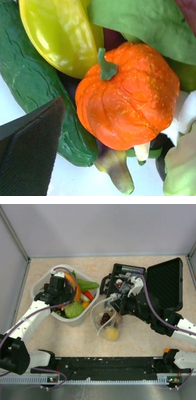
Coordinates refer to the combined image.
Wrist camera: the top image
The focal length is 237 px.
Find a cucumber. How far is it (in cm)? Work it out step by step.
Location: (28, 76)
Endpoints: (13, 96), (57, 71)
Size in the image = √((57 − 13)² + (96 − 71)²) = 51 px
Actual size ≈ 3.9 cm
Depth = focal length × actual size ÷ size in the image = 237 × 3.9 ÷ 51 = 18.1 cm
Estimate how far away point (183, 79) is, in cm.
18.1
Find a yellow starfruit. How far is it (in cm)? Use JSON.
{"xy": [58, 18], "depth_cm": 17.8}
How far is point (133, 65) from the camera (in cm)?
15.4
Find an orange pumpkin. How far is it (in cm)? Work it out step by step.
Location: (127, 95)
Endpoints: (102, 142), (156, 51)
Size in the image = √((156 − 102)² + (142 − 51)²) = 106 px
Actual size ≈ 7.1 cm
Depth = focal length × actual size ÷ size in the image = 237 × 7.1 ÷ 106 = 15.9 cm
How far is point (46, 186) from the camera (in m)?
0.116
